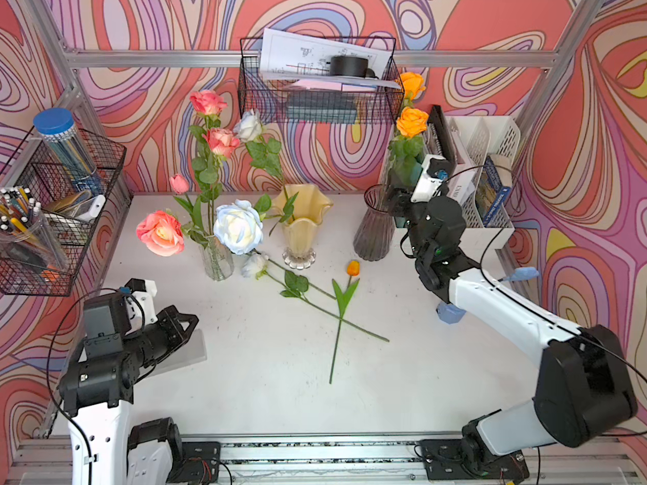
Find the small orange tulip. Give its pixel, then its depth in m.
(353, 267), 1.025 m
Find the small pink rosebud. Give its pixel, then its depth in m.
(180, 185), 0.821 m
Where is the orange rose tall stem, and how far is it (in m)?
(412, 91), 0.870 m
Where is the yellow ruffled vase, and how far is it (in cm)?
(300, 236), 94.4 cm
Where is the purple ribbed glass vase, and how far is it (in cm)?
(374, 231), 109.3 cm
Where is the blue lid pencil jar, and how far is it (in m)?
(58, 128), 0.704 m
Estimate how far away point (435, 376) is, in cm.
85.8
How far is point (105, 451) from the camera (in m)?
0.435
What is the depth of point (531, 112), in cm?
101.3
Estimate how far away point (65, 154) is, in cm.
74.3
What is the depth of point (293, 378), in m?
0.866
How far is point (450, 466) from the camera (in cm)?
74.1
